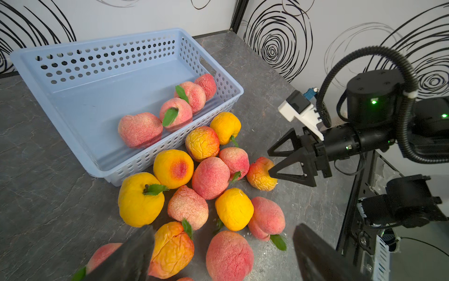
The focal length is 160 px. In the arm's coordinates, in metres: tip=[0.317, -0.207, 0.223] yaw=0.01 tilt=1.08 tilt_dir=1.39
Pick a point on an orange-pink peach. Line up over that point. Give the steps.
Orange-pink peach: pixel (229, 256)
Where the gripper would land: (185, 244)
Offset right in the picture ≈ 0.061 m
Offset up in the picture ≈ -0.014 m
Picture right, in the arm's axes = (cos(yaw), sin(yaw)) = (cos(0.01), sin(0.01)) = (1.000, 0.010)
Picture up, in the arm's axes = (-sin(yaw), cos(yaw)) = (-0.010, 1.000)
Move = offset right × picture right + offset up × picture up = 0.061 × (1.000, 0.010) + (-0.014) × (-0.010, 1.000) = (0.061, -0.013) m
Goal = tip + move = (0.317, -0.207) + (0.061, -0.013) = (0.378, -0.220) m
Length of the move = √(0.061² + (-0.013)²) = 0.062 m
Lined up to begin with (within 0.02 m)? 0.062 ≥ 0.02, so no
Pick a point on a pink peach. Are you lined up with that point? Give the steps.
Pink peach: pixel (211, 174)
Where the gripper would land: (185, 244)
Offset right in the picture ≈ 0.029 m
Offset up in the picture ≈ 0.097 m
Picture right, in the arm's axes = (cos(yaw), sin(yaw)) = (cos(0.01), sin(0.01)) = (1.000, 0.010)
Picture up, in the arm's axes = (-sin(yaw), cos(yaw)) = (-0.010, 1.000)
Move = offset right × picture right + offset up × picture up = 0.029 × (1.000, 0.010) + 0.097 × (-0.010, 1.000) = (0.028, 0.097) m
Goal = tip + move = (0.317, -0.207) + (0.028, 0.097) = (0.345, -0.110) m
Length of the move = √(0.028² + 0.097²) = 0.101 m
Lined up (within 0.02 m)? 0.101 ≥ 0.02, so no
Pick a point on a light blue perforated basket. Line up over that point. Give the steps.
Light blue perforated basket: pixel (94, 81)
Where the gripper would land: (185, 244)
Offset right in the picture ≈ -0.236 m
Offset up in the picture ≈ 0.295 m
Picture right, in the arm's axes = (cos(yaw), sin(yaw)) = (cos(0.01), sin(0.01)) = (1.000, 0.010)
Picture up, in the arm's axes = (-sin(yaw), cos(yaw)) = (-0.010, 1.000)
Move = offset right × picture right + offset up × picture up = -0.236 × (1.000, 0.010) + 0.295 × (-0.010, 1.000) = (-0.239, 0.293) m
Goal = tip + move = (0.317, -0.207) + (-0.239, 0.293) = (0.078, 0.086) m
Length of the move = √((-0.239)² + 0.293²) = 0.378 m
Lined up to begin with (within 0.02 m)? 0.378 ≥ 0.02, so no
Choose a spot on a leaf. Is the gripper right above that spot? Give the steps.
Leaf: pixel (170, 115)
Where the gripper would land: (185, 244)
Offset right in the picture ≈ -0.055 m
Offset up in the picture ≈ 0.192 m
Picture right, in the arm's axes = (cos(yaw), sin(yaw)) = (cos(0.01), sin(0.01)) = (1.000, 0.010)
Picture up, in the arm's axes = (-sin(yaw), cos(yaw)) = (-0.010, 1.000)
Move = offset right × picture right + offset up × picture up = -0.055 × (1.000, 0.010) + 0.192 × (-0.010, 1.000) = (-0.057, 0.191) m
Goal = tip + move = (0.317, -0.207) + (-0.057, 0.191) = (0.260, -0.016) m
Length of the move = √((-0.057)² + 0.191²) = 0.199 m
Lined up (within 0.02 m)? 0.199 ≥ 0.02, so no
